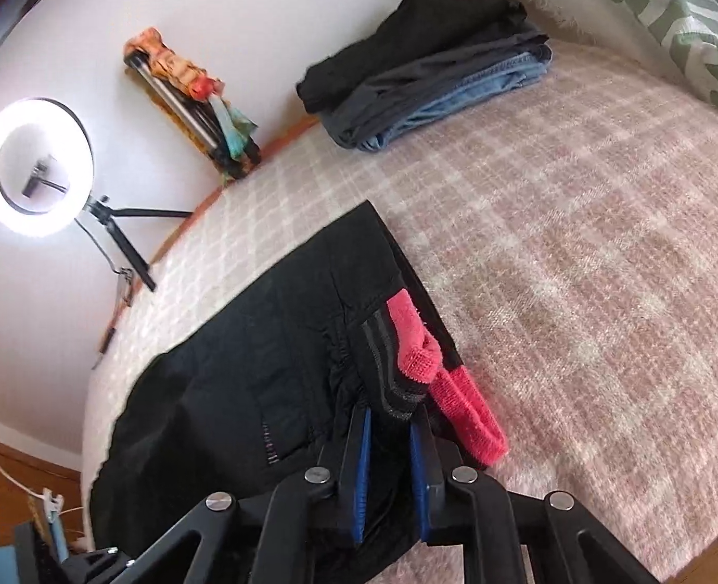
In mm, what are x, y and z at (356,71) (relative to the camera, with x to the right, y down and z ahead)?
(-6, -201, 242)

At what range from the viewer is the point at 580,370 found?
0.382ft

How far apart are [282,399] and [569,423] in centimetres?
15.8

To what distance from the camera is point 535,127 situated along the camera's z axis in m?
0.21

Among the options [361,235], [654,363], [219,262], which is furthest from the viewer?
[219,262]

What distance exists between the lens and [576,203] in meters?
0.16

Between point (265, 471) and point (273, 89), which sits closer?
point (265, 471)

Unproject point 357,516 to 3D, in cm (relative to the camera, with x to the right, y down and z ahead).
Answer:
(-0.1, 5.2, 6.2)

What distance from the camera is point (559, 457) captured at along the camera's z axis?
0.10m

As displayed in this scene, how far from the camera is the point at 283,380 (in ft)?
0.63

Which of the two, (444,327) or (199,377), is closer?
(444,327)

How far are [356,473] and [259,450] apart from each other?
124 millimetres

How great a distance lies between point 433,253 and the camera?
195 mm

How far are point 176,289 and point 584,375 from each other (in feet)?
1.48

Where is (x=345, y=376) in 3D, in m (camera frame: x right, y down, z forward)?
(-0.008, 0.045, 0.168)

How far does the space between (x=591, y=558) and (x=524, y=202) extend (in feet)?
0.62

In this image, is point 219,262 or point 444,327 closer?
point 444,327

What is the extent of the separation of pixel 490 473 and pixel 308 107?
30.1 centimetres

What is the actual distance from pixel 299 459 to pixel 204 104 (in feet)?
1.51

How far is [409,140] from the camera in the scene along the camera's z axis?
0.907 feet

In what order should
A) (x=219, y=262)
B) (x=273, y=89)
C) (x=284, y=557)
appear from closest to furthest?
1. (x=284, y=557)
2. (x=219, y=262)
3. (x=273, y=89)

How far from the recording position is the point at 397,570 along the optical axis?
0.11 meters

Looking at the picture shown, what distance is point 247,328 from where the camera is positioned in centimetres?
23.7
